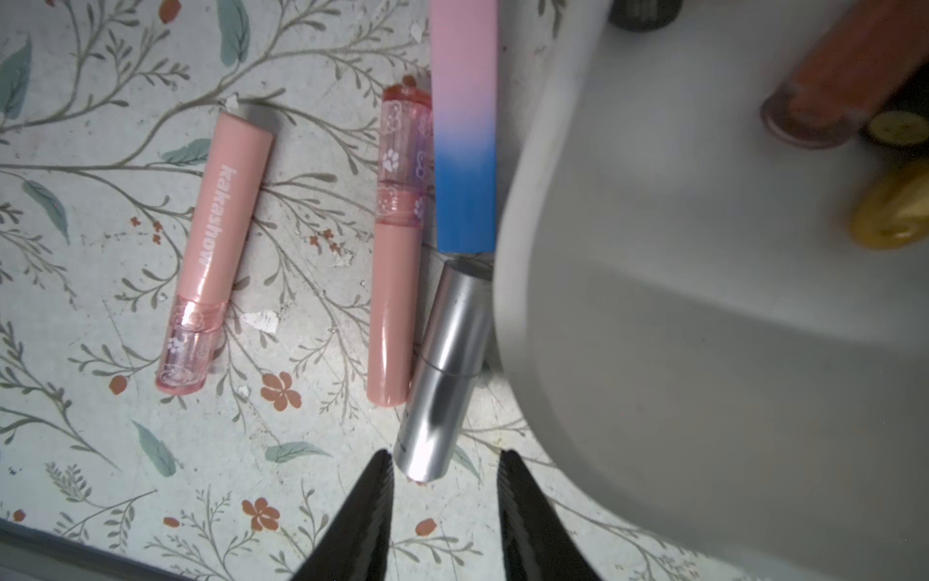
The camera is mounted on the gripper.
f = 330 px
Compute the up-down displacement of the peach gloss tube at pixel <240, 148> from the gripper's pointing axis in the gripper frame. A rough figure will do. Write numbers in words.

three inches up

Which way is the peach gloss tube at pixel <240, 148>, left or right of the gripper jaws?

left

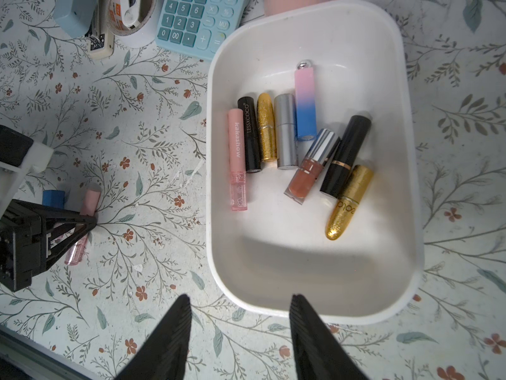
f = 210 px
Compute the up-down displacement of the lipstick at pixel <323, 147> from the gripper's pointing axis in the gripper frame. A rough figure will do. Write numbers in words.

one inch up

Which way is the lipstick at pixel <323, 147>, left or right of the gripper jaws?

right

